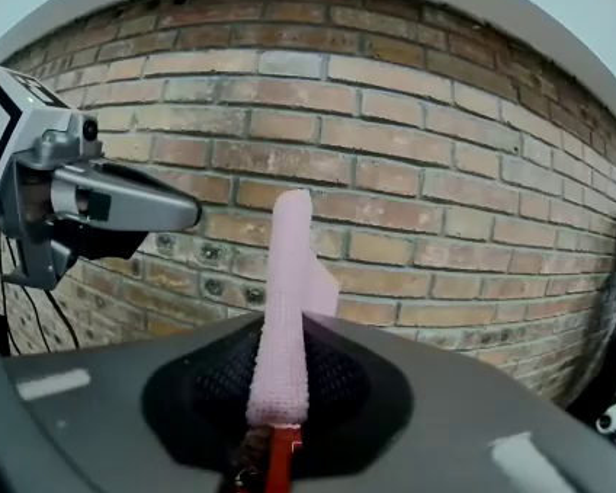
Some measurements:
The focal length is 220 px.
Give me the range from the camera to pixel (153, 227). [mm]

Approx. 131 millimetres

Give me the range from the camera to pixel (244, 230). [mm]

Approx. 360 millimetres

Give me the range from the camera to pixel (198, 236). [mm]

Approx. 361 millimetres

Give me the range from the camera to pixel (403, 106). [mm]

Approx. 318 millimetres

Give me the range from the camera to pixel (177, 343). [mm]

Approx. 65 millimetres

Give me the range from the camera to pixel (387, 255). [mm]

Approx. 375 millimetres

